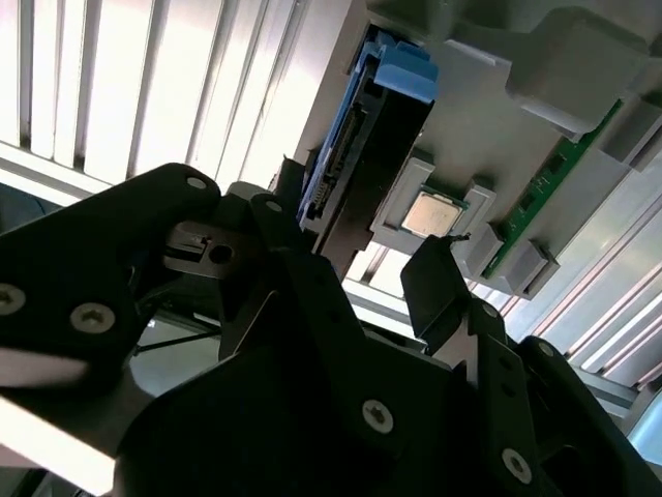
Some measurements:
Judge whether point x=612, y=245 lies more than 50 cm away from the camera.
Nope

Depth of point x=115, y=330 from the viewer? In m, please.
Looks like 0.062 m.

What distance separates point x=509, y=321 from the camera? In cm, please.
Roughly 34.6 cm.

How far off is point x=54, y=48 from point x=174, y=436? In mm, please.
Around 301 mm.

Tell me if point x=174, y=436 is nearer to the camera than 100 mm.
Yep

